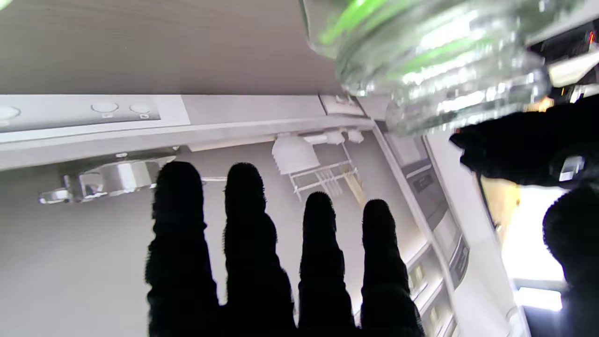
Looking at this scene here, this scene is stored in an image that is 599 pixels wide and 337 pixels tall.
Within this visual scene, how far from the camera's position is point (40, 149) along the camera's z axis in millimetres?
303

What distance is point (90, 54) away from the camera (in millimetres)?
272

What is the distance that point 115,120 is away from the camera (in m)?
0.362

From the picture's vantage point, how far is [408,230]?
0.683m

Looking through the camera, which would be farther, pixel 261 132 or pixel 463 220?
pixel 463 220

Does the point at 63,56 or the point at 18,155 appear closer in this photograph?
the point at 63,56

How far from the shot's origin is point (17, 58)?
0.813 feet

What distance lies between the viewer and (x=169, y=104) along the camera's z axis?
0.414 meters

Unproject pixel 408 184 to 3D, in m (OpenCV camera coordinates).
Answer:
(0.308, 0.055, 0.767)

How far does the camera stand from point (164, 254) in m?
0.090

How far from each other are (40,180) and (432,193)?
0.924m

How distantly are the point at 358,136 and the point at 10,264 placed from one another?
0.651 m

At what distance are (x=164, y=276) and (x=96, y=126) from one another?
1.187 feet

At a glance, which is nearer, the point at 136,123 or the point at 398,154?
the point at 136,123

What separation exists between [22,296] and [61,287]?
0.100 ft

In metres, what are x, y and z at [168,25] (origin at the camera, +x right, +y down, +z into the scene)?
(-0.142, -0.145, 0.262)

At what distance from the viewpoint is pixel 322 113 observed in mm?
633
